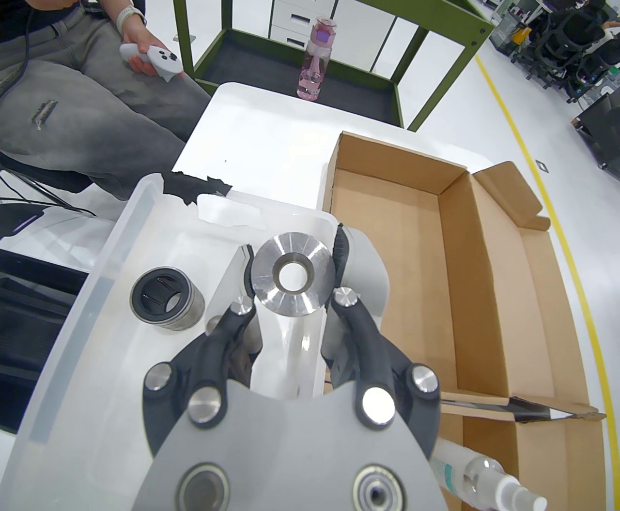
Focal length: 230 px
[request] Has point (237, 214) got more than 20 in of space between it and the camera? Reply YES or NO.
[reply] NO.
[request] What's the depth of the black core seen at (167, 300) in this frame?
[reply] 9.4 in.
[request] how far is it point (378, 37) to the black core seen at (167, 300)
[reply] 75.2 in.
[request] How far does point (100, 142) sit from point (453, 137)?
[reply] 76.5 in.
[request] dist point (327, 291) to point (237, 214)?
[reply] 6.8 in.
